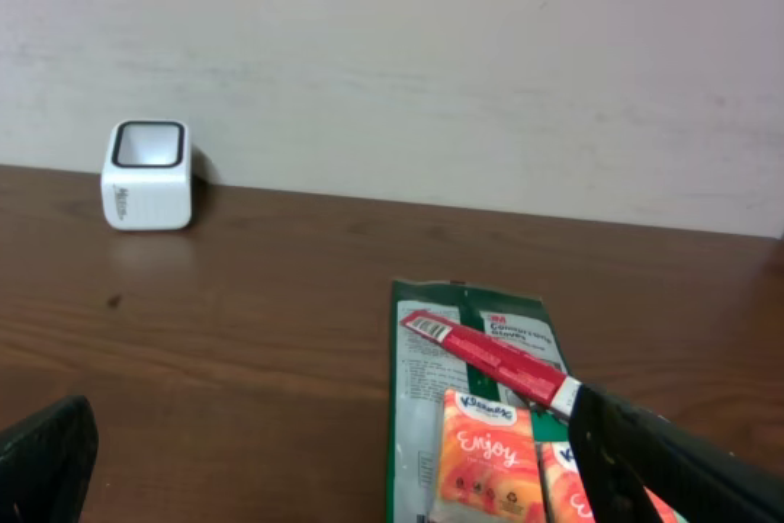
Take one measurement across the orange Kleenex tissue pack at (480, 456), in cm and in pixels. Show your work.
Real size ~ 5.1 cm
Edge pixels: (440, 456), (536, 456)
Size in pixels = 536 - 440 = 96 px
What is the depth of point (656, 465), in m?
0.071
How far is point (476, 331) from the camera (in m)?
0.351
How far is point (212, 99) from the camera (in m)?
0.571
